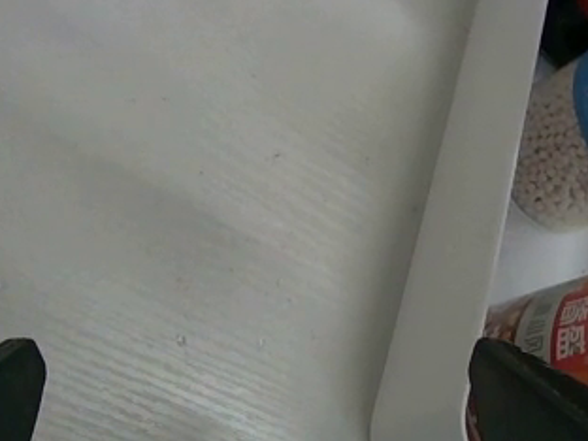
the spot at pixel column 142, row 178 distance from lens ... 20.9 centimetres
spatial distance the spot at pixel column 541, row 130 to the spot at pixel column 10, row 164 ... 17.7 centimetres
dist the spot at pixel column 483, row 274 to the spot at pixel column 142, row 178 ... 9.9 centimetres
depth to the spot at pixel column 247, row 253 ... 21.8 centimetres
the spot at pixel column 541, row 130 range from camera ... 26.2 centimetres
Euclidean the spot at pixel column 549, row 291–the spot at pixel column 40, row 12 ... 16.5 centimetres
